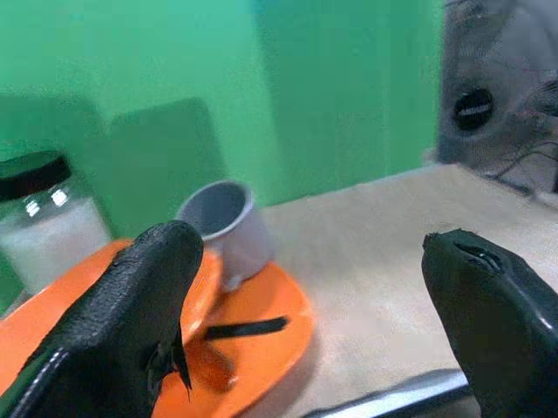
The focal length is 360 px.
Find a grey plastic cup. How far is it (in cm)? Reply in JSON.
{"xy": [241, 237], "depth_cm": 35.5}
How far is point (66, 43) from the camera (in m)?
0.408
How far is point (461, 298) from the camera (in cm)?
8.1
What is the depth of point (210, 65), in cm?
44.4
